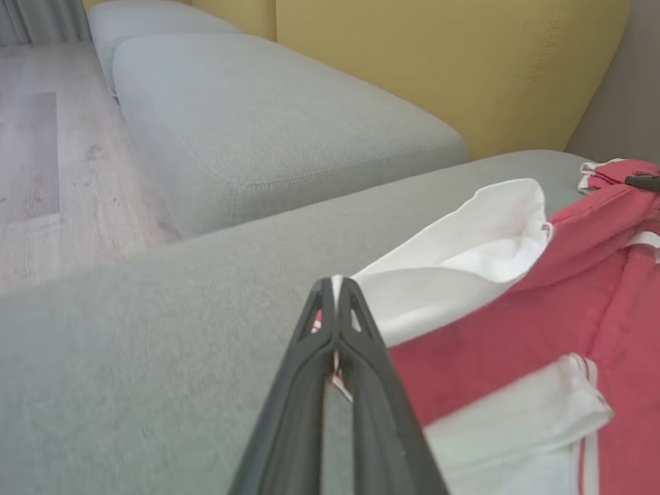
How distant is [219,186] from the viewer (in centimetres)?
48.8

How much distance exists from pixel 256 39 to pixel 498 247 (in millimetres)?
1304

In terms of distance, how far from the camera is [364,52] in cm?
96.5

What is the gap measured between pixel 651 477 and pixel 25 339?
1.257 ft

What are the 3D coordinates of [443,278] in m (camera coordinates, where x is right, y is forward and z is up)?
(0.043, 0.126, -0.012)

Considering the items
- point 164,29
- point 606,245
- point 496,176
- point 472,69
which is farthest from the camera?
point 164,29

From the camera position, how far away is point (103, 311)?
0.778 feet

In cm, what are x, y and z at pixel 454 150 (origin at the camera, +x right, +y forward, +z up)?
(25.0, 67.4, 19.5)

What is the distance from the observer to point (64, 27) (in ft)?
8.17

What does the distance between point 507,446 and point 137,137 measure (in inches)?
39.62

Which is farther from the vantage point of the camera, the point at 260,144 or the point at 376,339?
the point at 260,144

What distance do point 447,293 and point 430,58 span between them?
2.710ft

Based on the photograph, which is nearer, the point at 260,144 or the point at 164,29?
the point at 260,144

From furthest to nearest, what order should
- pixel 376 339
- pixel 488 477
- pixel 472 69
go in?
pixel 472 69 > pixel 488 477 > pixel 376 339

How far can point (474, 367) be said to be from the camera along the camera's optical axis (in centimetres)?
20.8

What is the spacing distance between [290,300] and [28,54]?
3.08m

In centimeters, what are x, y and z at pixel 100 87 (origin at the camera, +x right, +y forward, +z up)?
(-119.9, 175.4, 83.5)

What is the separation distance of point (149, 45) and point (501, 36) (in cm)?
94.4

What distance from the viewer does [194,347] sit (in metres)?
0.21

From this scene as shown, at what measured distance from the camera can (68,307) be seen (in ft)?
0.79

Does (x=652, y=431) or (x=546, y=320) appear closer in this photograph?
(x=652, y=431)

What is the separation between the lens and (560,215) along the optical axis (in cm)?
27.2

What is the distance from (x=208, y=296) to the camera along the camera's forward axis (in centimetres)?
25.1
